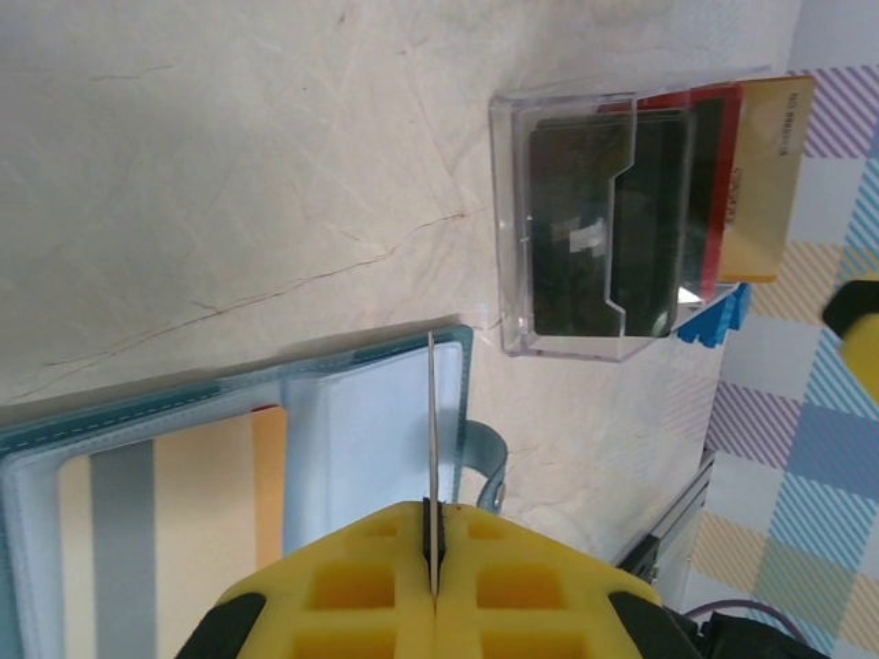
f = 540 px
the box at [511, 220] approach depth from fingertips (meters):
0.145
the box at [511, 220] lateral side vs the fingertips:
right
